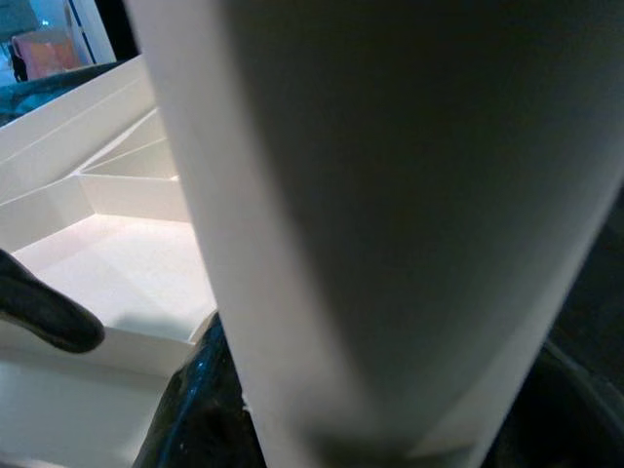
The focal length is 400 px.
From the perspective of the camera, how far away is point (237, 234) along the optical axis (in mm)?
53

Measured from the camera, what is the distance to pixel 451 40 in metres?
0.038

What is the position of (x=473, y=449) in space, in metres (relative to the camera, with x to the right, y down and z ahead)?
(0.025, 0.034, 0.061)

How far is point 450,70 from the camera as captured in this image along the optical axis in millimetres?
39

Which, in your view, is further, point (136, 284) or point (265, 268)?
point (136, 284)

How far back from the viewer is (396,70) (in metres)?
0.040

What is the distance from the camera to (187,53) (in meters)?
0.045

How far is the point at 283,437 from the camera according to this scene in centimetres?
6.0

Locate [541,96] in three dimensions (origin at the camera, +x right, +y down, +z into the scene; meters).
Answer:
(0.023, -0.014, 0.040)

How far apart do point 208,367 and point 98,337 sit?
0.290ft

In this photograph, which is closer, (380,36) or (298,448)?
(380,36)

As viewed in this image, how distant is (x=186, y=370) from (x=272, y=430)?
0.056 feet

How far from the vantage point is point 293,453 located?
0.061 metres

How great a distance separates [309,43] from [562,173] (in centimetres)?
3.2

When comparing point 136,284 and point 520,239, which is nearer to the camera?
point 520,239

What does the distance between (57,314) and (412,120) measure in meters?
0.134

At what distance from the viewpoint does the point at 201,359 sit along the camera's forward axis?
0.065 m

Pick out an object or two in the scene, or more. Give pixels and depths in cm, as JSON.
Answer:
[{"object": "leg shaft", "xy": [390, 215], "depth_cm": 4.6}]
